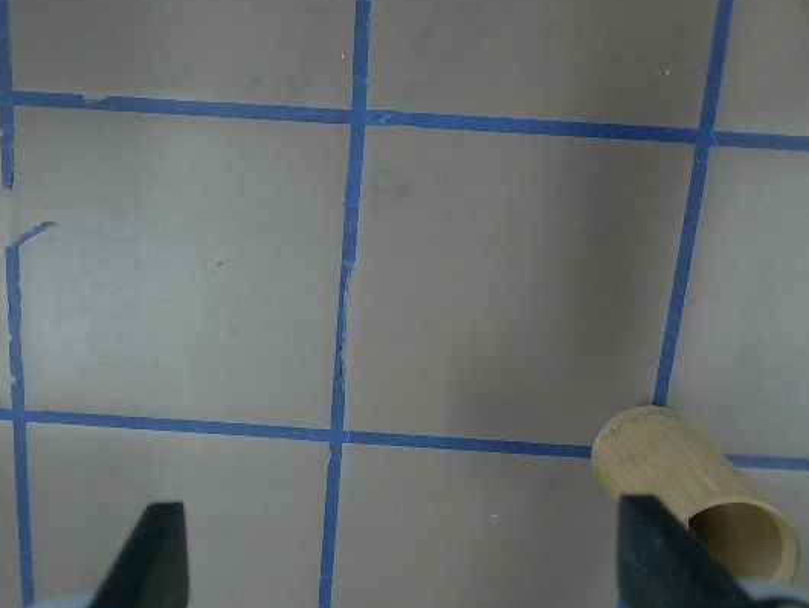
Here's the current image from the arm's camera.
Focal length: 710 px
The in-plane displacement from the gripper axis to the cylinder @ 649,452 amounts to 19.0 centimetres right and 10.6 centimetres down.
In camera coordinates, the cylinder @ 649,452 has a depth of 47.2 centimetres.
